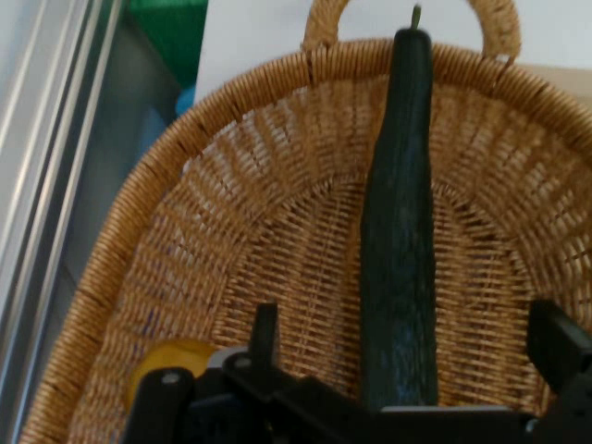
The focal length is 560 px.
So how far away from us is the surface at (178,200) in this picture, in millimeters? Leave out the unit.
308

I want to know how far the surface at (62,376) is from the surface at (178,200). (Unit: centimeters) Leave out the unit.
10.5

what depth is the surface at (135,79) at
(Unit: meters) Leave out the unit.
0.619

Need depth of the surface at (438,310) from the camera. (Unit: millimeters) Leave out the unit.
297

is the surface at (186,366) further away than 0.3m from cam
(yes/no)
no

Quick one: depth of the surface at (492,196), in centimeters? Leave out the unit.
31.1

